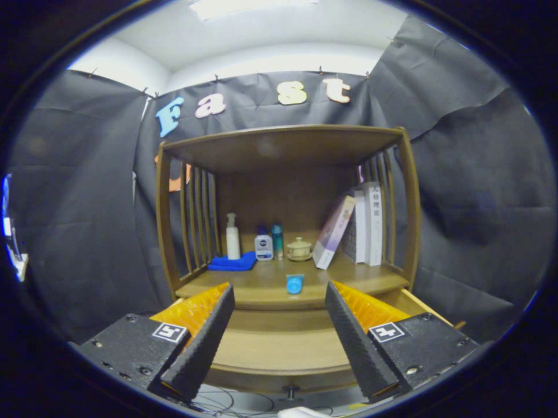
Prompt: Camera-to-brown wooden countertop at pixel (260, 287) range? Report lengths in inches. Roughly is fine. Leave out the unit.
Response: 16

Prompt: How far is the point at (147, 275) located from the brown wooden countertop at pixel (260, 287)? Report lengths in inches. Roughly is fine. Leave out the unit.
Response: 42

Prompt: What distance separates the point at (135, 213) from the point at (207, 84)? Report lengths in inches. Roughly is fine. Leave out the unit.
Response: 51

Prompt: Range to the point at (135, 213)? Report lengths in inches. Roughly is fine. Leave out the unit.
Response: 38

Prompt: how far between the point at (277, 162) and the point at (349, 206)
Report lengths in inches. Roughly is fine. Leave out the unit.
Response: 11

Prompt: In three-dimensional space, how far apart are the point at (265, 182) and the point at (328, 111)? Report lengths in inches. Roughly is fine. Leave out the unit.
Response: 36

